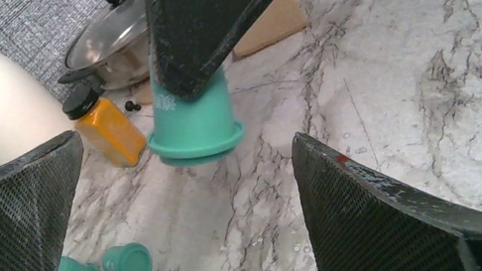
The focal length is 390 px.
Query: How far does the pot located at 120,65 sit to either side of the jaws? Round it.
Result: 9 cm left.
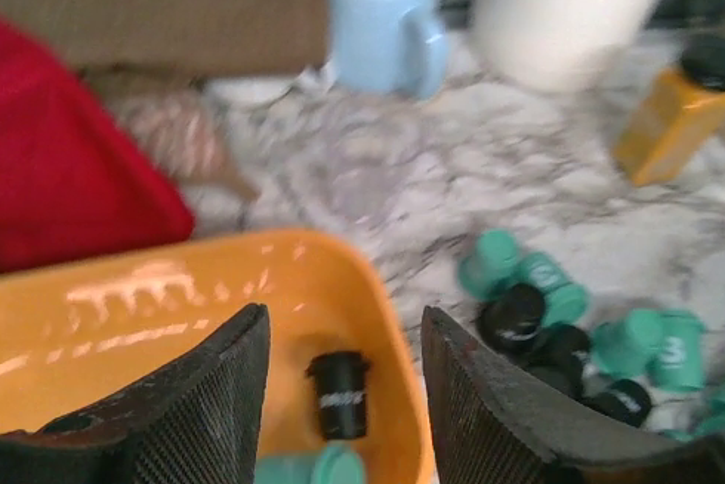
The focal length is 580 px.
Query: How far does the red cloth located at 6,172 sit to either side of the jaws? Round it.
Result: 19 cm left.
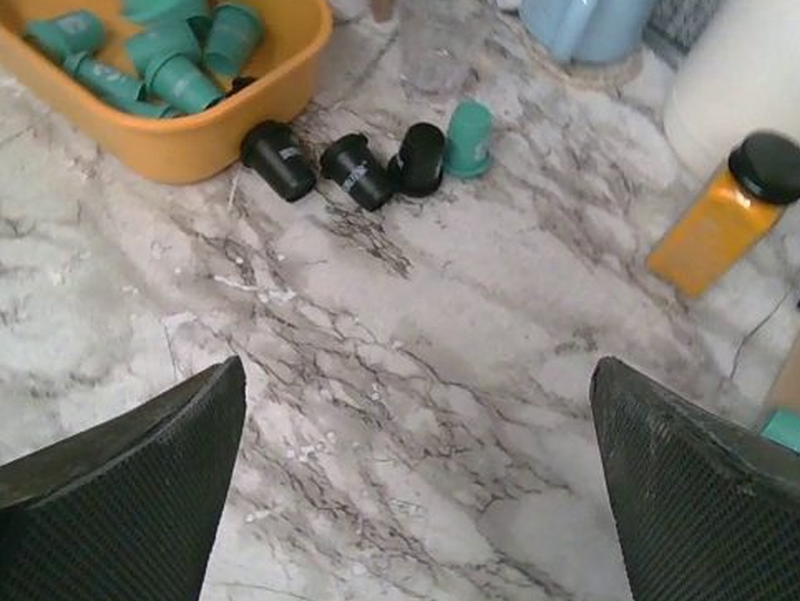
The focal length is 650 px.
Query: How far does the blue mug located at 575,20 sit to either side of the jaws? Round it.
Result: 11 cm right.
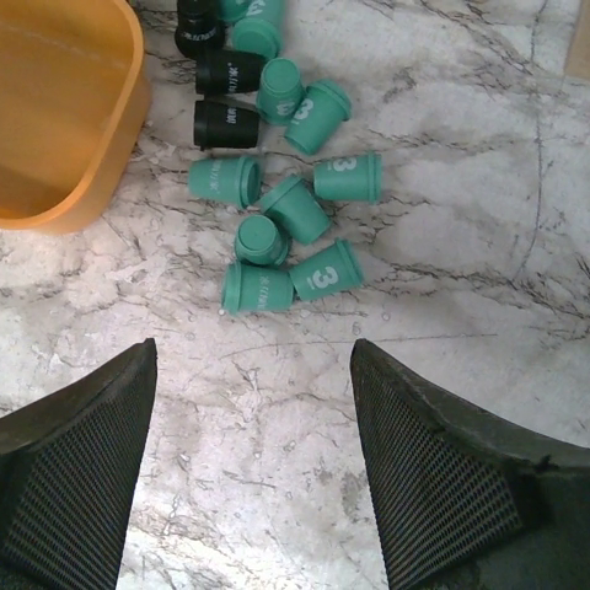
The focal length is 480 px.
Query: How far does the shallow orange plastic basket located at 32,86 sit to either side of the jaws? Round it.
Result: 16 cm left.
